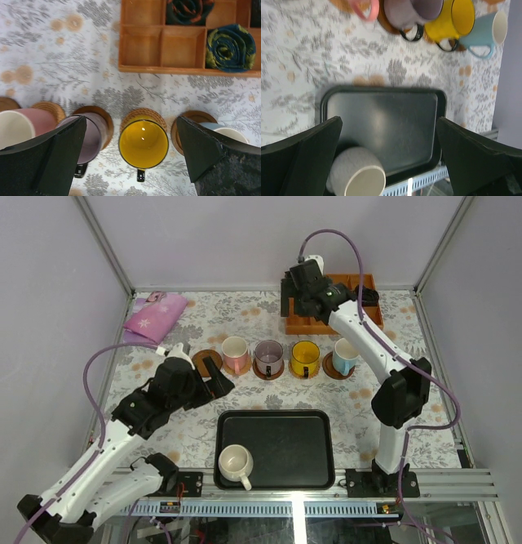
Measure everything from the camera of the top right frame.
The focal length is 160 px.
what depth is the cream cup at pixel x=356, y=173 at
around 25.7 centimetres
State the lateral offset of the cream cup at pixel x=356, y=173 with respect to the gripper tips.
left 5.4 centimetres
